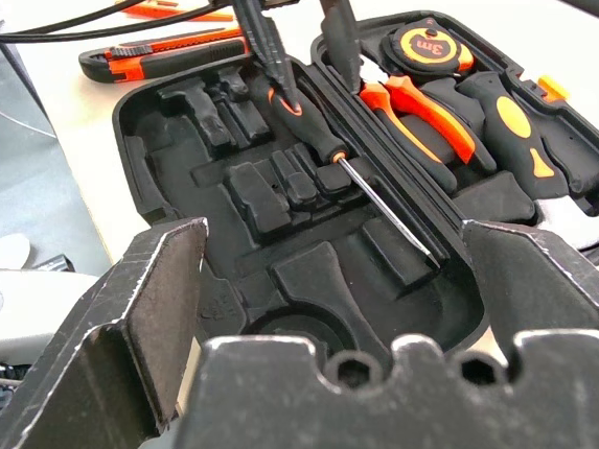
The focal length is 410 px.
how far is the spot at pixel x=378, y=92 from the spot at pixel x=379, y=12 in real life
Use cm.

15.3 cm

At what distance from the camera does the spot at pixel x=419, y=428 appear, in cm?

4.2 cm

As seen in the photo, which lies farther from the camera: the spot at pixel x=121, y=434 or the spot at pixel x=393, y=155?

The spot at pixel x=393, y=155

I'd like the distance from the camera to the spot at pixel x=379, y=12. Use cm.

38.8 cm

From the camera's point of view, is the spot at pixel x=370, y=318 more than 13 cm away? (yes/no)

Yes

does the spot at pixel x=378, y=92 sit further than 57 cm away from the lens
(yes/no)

No

